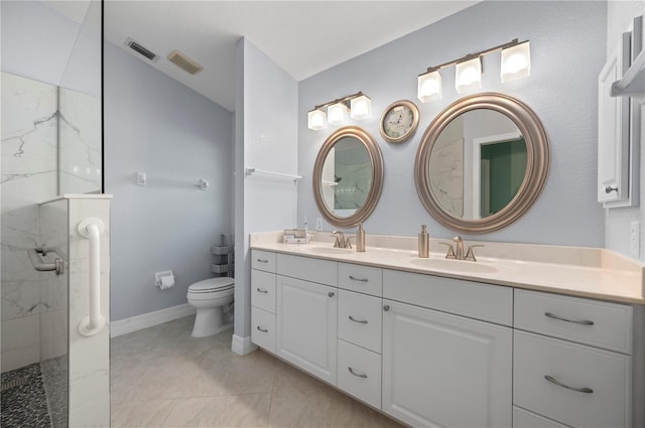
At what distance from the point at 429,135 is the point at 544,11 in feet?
2.68

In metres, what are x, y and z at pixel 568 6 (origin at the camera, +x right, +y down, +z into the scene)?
(1.28, -1.08, 1.31)

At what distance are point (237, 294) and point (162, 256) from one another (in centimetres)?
108

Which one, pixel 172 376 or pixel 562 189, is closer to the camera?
pixel 562 189

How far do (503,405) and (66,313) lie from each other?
1760mm

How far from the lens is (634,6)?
0.92 m

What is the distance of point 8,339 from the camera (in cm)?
171

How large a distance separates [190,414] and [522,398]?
159 cm

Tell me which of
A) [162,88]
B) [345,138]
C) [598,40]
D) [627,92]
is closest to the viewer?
[627,92]

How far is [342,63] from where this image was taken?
2.21m

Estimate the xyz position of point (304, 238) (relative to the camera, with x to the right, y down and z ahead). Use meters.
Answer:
(-0.15, 0.21, 2.20)

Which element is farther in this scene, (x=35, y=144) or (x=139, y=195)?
(x=139, y=195)

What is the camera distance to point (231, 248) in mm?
3053

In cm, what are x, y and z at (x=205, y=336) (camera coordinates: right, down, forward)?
(-106, 111, 228)

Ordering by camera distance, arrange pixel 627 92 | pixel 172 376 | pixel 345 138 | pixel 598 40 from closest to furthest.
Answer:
pixel 627 92, pixel 598 40, pixel 172 376, pixel 345 138

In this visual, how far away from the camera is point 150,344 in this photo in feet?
7.00

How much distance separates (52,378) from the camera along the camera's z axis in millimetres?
1339

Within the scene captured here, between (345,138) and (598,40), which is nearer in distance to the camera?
(598,40)

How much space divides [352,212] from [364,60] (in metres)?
1.26

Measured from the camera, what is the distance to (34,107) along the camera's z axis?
1792 millimetres

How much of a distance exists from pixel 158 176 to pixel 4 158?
100cm

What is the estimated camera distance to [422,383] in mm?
1152

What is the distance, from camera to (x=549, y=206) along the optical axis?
1355 millimetres
